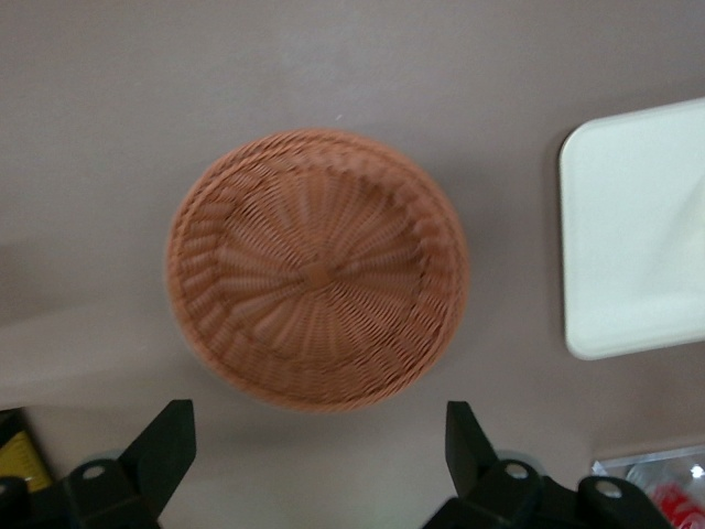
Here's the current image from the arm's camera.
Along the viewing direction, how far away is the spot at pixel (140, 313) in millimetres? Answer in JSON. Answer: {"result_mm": 482}
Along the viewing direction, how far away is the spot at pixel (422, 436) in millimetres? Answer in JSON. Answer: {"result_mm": 544}
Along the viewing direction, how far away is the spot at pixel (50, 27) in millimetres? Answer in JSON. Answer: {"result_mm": 389}
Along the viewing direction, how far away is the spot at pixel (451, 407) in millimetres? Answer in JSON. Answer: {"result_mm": 143}
